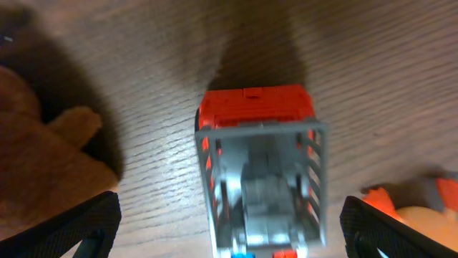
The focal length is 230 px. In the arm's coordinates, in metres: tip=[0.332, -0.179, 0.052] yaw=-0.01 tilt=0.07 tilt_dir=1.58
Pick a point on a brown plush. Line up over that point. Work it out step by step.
Brown plush: pixel (51, 176)
Spot straight below the gripper: (226, 211)
Gap right in the picture ~ -0.090 m
Gap up in the picture ~ 0.000 m
Picture right, in the arm's axes = (cos(yaw), sin(yaw)) = (cos(-0.01), sin(-0.01)) = (1.000, -0.010)
Picture up, in the arm's axes = (-sin(yaw), cos(yaw)) = (0.010, 1.000)
Move = gap right * picture right + gap up * picture up = -0.090 * (1.000, -0.010) + 0.000 * (0.010, 1.000) = (-0.090, 0.001) m
New position = tip + move = (0.332, -0.179) + (-0.090, 0.001) = (0.242, -0.178) m
Distance to move = sqrt((-0.090)**2 + 0.001**2) = 0.090 m
Lined up to begin with (within 0.02 m)? 0.090 >= 0.02, so no
